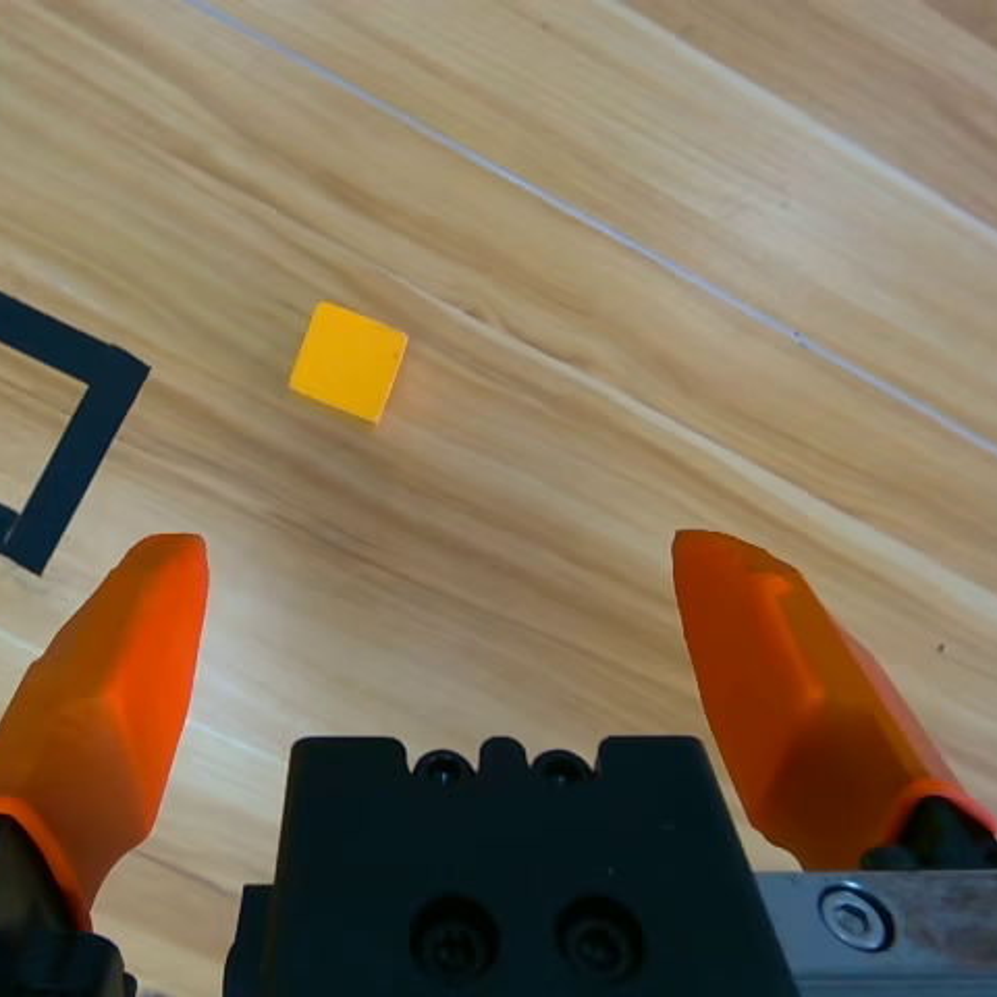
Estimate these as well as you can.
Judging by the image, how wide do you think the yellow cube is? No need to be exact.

about 4 centimeters

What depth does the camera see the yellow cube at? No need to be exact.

about 33 centimeters

